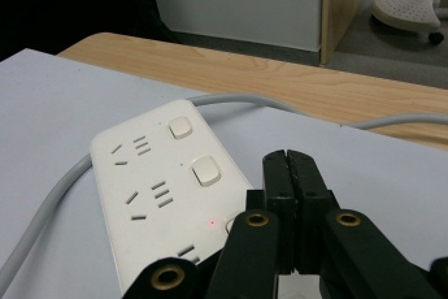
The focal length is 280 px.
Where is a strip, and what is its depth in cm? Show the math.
Location: (160, 200)
Endpoints: (103, 214), (232, 162)
Size in the image = √((232 − 103)² + (214 − 162)²) = 139 px
Actual size ≈ 6.9 cm
Depth = focal length × actual size ÷ size in the image = 280 × 6.9 ÷ 139 = 13.9 cm
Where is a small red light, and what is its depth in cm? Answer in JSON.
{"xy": [212, 222], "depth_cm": 12.8}
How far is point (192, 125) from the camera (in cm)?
17.5
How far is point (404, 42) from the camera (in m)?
1.417
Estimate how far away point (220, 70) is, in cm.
30.6
